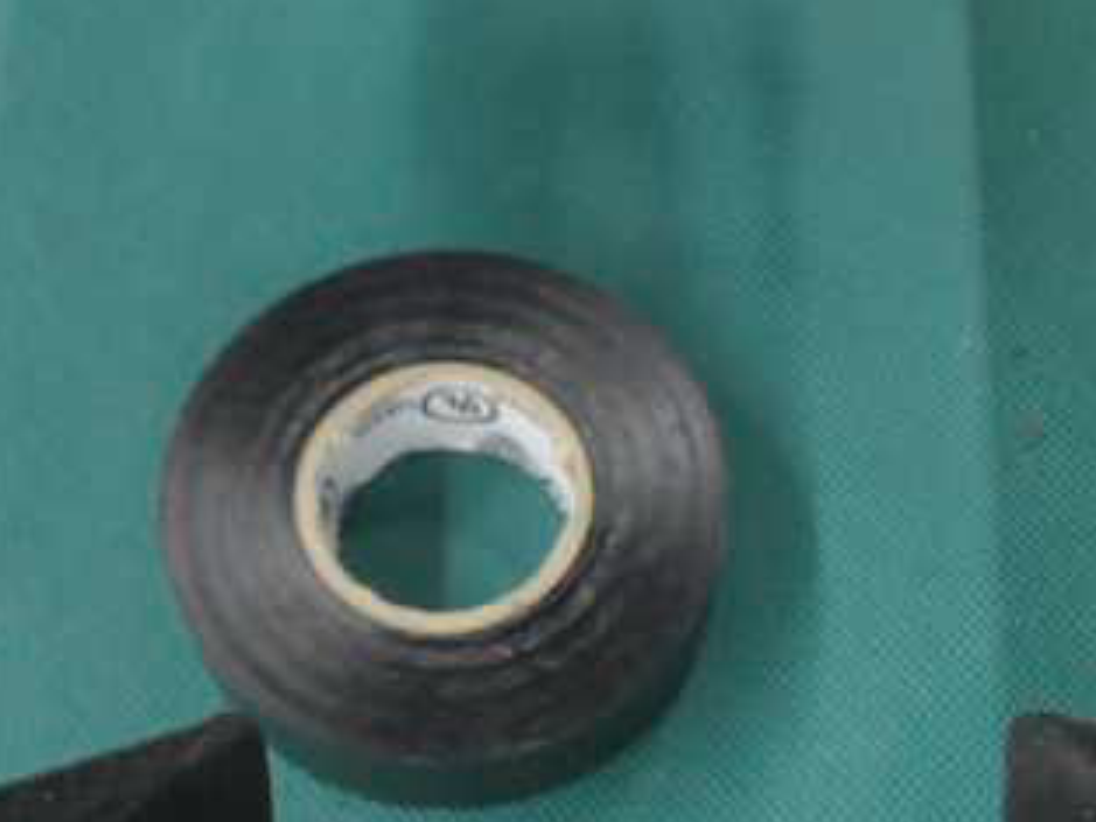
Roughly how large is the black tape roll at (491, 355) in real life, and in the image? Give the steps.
Actual size ≈ 6.8 cm
Opposite edges: (166, 529), (723, 529)
Apparent size = 723 − 166 = 557 px
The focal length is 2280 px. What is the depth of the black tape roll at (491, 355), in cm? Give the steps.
Depth = focal length × actual size / apparent size = 2280 × 6.8 / 557 = 27.8 cm
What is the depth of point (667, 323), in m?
0.310
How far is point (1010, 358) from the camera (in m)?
0.308
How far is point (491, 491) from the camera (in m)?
0.300
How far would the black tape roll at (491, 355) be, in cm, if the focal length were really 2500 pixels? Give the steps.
Depth = focal length × actual size / apparent size = 2500 × 6.8 / 557 = 30.5 cm
